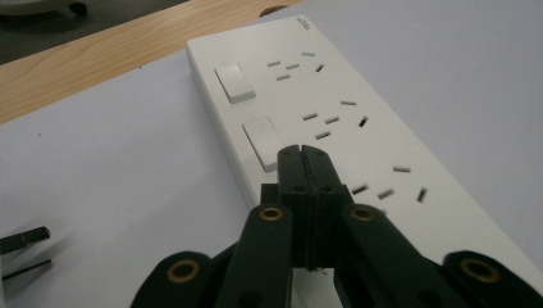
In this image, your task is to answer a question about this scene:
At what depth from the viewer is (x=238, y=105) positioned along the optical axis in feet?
0.47

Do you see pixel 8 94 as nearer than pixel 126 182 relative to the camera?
No

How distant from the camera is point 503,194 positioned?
14.8 centimetres

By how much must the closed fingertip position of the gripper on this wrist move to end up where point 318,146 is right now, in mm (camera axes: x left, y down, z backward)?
(-12, -11, -16)

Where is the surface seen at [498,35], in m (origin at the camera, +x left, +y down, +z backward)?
(-0.191, -0.100, -0.232)

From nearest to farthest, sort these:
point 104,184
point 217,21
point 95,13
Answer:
point 104,184
point 217,21
point 95,13

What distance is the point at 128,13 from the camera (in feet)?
4.51

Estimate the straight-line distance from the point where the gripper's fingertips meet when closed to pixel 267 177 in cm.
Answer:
1.2

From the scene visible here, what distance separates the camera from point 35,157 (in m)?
0.15

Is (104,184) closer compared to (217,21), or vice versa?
(104,184)

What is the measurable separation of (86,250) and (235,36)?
142mm

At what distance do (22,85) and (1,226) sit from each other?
0.13m

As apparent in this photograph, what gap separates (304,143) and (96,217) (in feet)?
0.35

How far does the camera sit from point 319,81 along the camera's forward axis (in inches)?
6.11

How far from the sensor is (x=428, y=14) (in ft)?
0.81

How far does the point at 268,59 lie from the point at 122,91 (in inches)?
3.88

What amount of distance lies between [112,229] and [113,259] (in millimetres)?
15

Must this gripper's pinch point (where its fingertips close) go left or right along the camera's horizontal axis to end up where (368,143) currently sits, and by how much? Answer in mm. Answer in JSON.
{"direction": "right", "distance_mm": 36}

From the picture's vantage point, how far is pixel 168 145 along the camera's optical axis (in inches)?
6.23

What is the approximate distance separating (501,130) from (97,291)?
9.29 inches

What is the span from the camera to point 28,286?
11.6 cm

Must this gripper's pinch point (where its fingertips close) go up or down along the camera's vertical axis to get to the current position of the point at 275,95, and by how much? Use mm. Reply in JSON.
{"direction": "up", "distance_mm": 38}

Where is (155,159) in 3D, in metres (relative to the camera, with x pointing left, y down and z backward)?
(0.064, 0.003, -0.153)

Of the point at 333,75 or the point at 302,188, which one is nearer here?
the point at 302,188

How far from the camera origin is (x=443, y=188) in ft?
0.40

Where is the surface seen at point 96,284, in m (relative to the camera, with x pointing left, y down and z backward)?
(0.075, 0.055, -0.117)

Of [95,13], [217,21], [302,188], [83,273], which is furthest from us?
[95,13]
